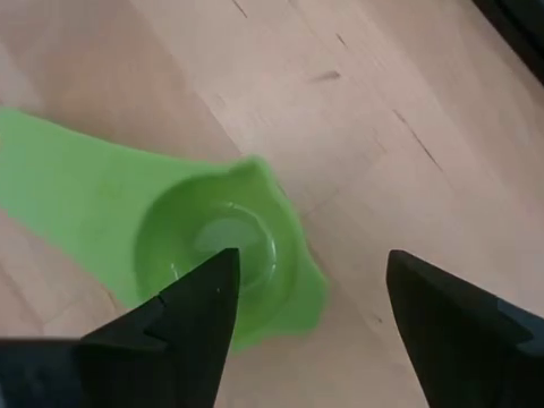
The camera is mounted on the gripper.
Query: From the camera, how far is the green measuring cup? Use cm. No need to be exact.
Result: 11
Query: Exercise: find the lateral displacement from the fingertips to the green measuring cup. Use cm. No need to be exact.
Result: left by 5
